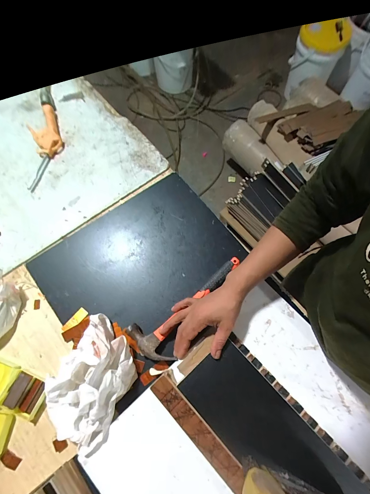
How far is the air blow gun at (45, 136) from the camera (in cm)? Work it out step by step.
Edges: (50, 86), (31, 192)
True span ≈ 24.8 cm
Span in pixels = √((50 - 31)² + (192 - 86)²) = 108 px
Focal length ≈ 220 px
Distance from the camera = focal length × true span / span in pixels = 220 × 24.8 / 108 = 50.5 cm
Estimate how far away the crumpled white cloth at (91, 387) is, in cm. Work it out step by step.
Edges: (126, 339), (57, 439)
True span ≈ 19.7 cm
Span in pixels = √((126 - 57)² + (439 - 339)²) = 121 px
Distance from the camera = focal length × true span / span in pixels = 220 × 19.7 / 121 = 35.8 cm
